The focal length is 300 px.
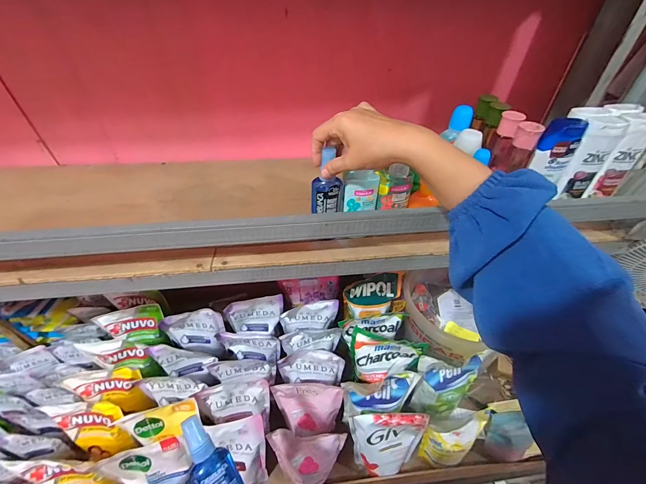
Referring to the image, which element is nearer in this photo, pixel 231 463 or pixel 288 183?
pixel 231 463

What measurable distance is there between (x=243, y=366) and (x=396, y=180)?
1.539ft

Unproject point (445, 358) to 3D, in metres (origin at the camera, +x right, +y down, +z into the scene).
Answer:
(0.266, 0.252, 0.657)

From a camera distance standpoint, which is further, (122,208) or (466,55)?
(466,55)

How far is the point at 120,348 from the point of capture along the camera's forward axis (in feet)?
1.992

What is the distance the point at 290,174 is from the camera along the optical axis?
0.586m

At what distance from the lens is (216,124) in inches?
24.09

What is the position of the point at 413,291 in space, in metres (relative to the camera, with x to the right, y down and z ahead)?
(0.235, 0.129, 0.786)

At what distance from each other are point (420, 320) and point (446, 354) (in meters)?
0.088

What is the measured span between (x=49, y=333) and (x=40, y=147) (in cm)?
42.4

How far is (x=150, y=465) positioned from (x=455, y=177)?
62.8 centimetres

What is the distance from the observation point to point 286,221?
38.3cm

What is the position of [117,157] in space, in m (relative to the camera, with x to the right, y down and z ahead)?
(-0.418, -0.172, 0.614)

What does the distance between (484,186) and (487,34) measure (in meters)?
0.451

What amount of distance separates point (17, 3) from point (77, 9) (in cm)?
7.4

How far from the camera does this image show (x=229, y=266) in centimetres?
42.9

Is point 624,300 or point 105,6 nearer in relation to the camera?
point 624,300

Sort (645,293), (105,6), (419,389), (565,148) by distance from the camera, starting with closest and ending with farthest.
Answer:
(565,148)
(105,6)
(419,389)
(645,293)

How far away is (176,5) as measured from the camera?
484 millimetres

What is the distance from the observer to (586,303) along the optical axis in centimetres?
24.7

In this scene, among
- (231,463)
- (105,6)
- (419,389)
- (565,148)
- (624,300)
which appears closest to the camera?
(624,300)

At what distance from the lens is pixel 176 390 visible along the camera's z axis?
58.6 cm

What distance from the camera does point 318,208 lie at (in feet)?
1.424
